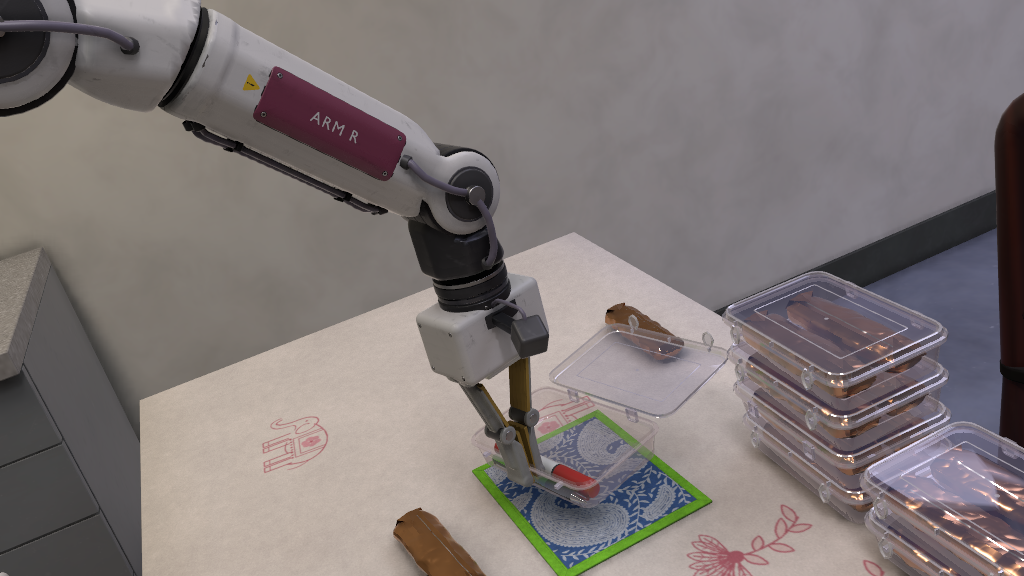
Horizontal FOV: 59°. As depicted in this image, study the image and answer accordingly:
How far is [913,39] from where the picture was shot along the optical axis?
2.451 m

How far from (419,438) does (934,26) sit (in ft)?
6.831

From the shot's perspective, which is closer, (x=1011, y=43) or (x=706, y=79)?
(x=706, y=79)

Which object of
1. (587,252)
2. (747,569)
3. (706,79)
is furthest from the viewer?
(706,79)

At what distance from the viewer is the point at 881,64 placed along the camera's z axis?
243.7 centimetres

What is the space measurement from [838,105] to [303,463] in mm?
1890

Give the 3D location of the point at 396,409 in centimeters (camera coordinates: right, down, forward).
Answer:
(-14.2, 14.9, 112.1)

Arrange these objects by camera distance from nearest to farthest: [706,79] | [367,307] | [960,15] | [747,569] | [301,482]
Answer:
[747,569] → [301,482] → [367,307] → [706,79] → [960,15]

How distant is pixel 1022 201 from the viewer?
1.277 m

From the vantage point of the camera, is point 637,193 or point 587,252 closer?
point 587,252

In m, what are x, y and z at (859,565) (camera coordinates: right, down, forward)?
(0.274, 0.219, 0.718)

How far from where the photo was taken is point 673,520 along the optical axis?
81.3 centimetres

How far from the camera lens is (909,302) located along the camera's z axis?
2500 mm

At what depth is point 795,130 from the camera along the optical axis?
7.868ft

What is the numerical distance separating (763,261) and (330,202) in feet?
3.923

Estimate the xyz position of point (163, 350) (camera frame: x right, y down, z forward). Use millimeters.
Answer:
(-750, 135, 1962)

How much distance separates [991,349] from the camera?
2.213m

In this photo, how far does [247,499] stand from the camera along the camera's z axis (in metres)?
1.020

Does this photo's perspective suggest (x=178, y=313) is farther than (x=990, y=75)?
No

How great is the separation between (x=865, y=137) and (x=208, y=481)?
2040 millimetres

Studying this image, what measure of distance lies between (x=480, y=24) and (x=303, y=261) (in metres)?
0.652

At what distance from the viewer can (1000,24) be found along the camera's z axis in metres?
2.546

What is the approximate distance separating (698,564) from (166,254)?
147.2cm
